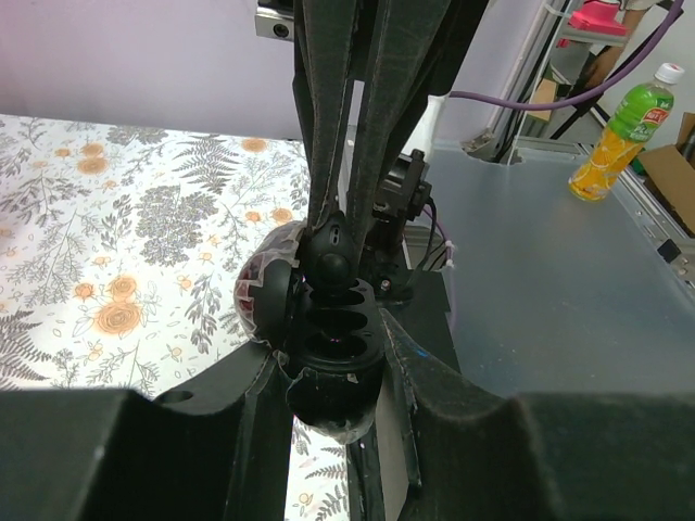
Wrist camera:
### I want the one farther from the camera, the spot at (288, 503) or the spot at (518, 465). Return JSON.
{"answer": "spot at (288, 503)"}

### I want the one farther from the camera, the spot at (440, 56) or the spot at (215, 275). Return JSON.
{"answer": "spot at (215, 275)"}

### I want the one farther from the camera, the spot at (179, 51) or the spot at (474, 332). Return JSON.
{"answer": "spot at (179, 51)"}

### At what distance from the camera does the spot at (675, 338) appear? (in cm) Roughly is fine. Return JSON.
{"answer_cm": 54}

